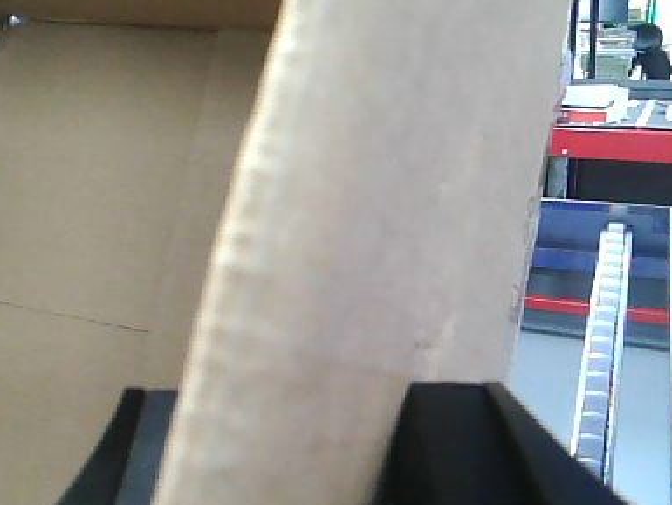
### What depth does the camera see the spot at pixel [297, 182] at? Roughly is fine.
The distance from the camera to the spot at pixel [297, 182] is 3 inches.

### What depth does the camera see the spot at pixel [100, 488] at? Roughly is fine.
The distance from the camera to the spot at pixel [100, 488] is 4 inches.

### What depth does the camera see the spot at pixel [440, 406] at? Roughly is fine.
The distance from the camera to the spot at pixel [440, 406] is 4 inches.

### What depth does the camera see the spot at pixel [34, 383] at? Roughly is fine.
The distance from the camera to the spot at pixel [34, 383] is 15 inches.

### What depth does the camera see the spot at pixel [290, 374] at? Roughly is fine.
The distance from the camera to the spot at pixel [290, 374] is 3 inches.

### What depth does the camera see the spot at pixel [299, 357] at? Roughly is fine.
The distance from the camera to the spot at pixel [299, 357] is 3 inches.

